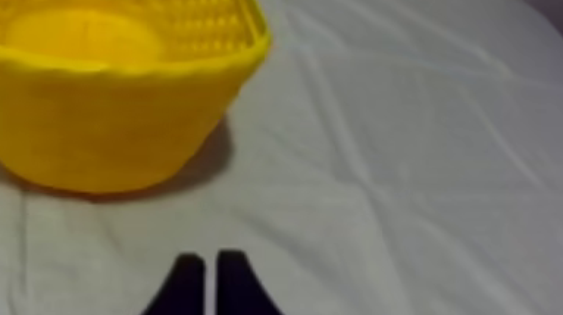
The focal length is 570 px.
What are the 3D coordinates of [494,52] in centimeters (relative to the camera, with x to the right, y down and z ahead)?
(25.6, -12.3, 64.0)

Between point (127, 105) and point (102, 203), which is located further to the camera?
point (102, 203)

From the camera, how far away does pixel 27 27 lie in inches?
16.01

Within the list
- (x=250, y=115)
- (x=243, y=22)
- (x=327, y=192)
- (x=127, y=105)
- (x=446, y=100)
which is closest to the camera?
(x=127, y=105)

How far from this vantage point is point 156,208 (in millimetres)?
338

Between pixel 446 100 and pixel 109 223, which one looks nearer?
pixel 109 223

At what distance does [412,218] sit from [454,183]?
0.067 metres

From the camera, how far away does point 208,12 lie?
15.79 inches

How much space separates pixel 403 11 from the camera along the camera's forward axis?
63.4 centimetres

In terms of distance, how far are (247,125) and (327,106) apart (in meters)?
0.079

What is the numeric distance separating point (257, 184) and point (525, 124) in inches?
12.69

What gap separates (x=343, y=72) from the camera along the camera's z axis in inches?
19.74

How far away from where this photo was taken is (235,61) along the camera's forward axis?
0.282m

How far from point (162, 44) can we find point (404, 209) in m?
0.226

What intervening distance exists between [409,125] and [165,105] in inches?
10.26

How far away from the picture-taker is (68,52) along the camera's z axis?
15.90 inches

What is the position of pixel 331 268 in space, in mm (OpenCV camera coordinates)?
(31, 69, 349)

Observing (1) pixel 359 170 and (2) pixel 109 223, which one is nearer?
(2) pixel 109 223

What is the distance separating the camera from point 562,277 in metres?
0.410

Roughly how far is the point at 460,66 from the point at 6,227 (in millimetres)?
473

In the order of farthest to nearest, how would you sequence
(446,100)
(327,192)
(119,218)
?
1. (446,100)
2. (327,192)
3. (119,218)

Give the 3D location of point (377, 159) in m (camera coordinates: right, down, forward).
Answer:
(0.073, 0.002, 0.435)

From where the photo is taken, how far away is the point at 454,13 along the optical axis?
2.214 ft
